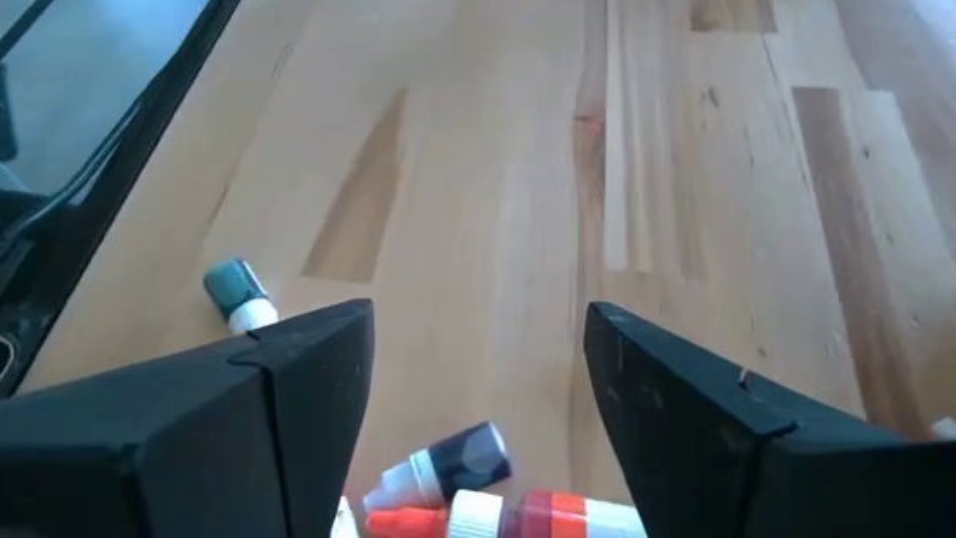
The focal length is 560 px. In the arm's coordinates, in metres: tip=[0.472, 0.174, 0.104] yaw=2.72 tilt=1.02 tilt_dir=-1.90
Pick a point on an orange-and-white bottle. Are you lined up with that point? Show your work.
Orange-and-white bottle: at (519, 514)
Spot straight below the gripper: (506, 450)
Error right in the picture ≈ 0.002 m
Error up in the picture ≈ -0.020 m
Picture right, in the arm's axes = (cos(yaw), sin(yaw)) = (cos(2.72), sin(2.72)) = (-0.912, 0.409)
Picture up, in the arm's axes = (-sin(yaw), cos(yaw)) = (-0.409, -0.912)
Move = error right * picture right + error up * picture up = 0.002 * (-0.912, 0.409) + (-0.020) * (-0.409, -0.912) = (0.006, 0.019) m
New position = tip + move = (0.472, 0.174) + (0.006, 0.019) = (0.478, 0.193) m
Distance to move = sqrt(0.006^2 + 0.019^2) = 0.01992 m
Lined up (within 0.02 m)? 0.01992 < 0.02, so yes
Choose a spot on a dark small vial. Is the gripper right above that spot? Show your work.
Dark small vial: at (441, 464)
Spot straight below the gripper: (506, 450)
Error right in the picture ≈ -0.020 m
Error up in the picture ≈ -0.004 m
Picture right, in the arm's axes = (cos(yaw), sin(yaw)) = (cos(2.72), sin(2.72)) = (-0.912, 0.409)
Picture up, in the arm's axes = (-sin(yaw), cos(yaw)) = (-0.409, -0.912)
Move = error right * picture right + error up * picture up = -0.020 * (-0.912, 0.409) + (-0.004) * (-0.409, -0.912) = (0.020, -0.005) m
New position = tip + move = (0.472, 0.174) + (0.020, -0.005) = (0.492, 0.169) m
Distance to move = sqrt(0.020^2 + (-0.005)^2) = 0.021 m
Lined up (within 0.02 m)? 0.021 >= 0.02, so no
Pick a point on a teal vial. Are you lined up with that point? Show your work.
Teal vial: at (237, 294)
Spot straight below the gripper: (506, 450)
Error right in the picture ≈ -0.100 m
Error up in the picture ≈ 0.061 m
Picture right, in the arm's axes = (cos(yaw), sin(yaw)) = (cos(2.72), sin(2.72)) = (-0.912, 0.409)
Picture up, in the arm's axes = (-sin(yaw), cos(yaw)) = (-0.409, -0.912)
Move = error right * picture right + error up * picture up = -0.100 * (-0.912, 0.409) + 0.061 * (-0.409, -0.912) = (0.066, -0.097) m
New position = tip + move = (0.472, 0.174) + (0.066, -0.097) = (0.538, 0.077) m
Distance to move = sqrt(0.066^2 + (-0.097)^2) = 0.117 m
Lined up (within 0.02 m)? 0.117 >= 0.02, so no
